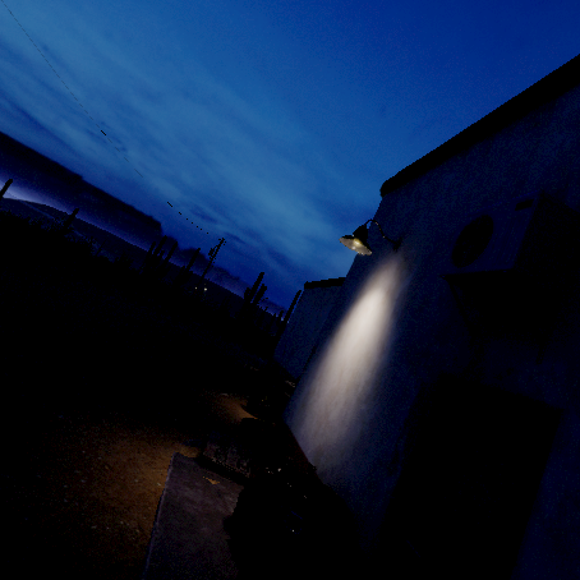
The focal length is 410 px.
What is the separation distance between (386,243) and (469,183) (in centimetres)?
173

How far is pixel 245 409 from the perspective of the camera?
986cm

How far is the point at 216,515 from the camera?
14.8 feet

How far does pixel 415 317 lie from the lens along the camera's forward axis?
3.94 m

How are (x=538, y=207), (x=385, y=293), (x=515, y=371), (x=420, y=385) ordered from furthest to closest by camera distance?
(x=385, y=293) → (x=420, y=385) → (x=515, y=371) → (x=538, y=207)

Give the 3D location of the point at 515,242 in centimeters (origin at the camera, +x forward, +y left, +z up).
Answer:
(229, -133, 28)

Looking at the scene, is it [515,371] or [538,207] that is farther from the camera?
[515,371]

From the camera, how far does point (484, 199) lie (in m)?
3.68

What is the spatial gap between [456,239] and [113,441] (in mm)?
4445

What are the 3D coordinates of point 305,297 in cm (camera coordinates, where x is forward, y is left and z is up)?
(1695, -75, -24)

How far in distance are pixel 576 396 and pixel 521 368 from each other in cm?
42

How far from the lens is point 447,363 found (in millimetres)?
3140

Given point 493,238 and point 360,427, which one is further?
point 360,427

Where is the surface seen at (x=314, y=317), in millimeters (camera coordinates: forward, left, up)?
(14081, -929, -890)

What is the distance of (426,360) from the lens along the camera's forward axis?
11.3 ft

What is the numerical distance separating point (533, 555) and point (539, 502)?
22 centimetres

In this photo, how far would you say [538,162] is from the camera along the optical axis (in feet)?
10.3

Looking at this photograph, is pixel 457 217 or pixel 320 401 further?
pixel 320 401

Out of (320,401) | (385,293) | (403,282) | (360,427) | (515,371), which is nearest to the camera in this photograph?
(515,371)

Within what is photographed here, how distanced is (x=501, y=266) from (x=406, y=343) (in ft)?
5.56

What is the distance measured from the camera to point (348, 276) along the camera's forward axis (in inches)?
265

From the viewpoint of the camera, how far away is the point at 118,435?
5.32m

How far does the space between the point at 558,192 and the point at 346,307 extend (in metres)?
3.60
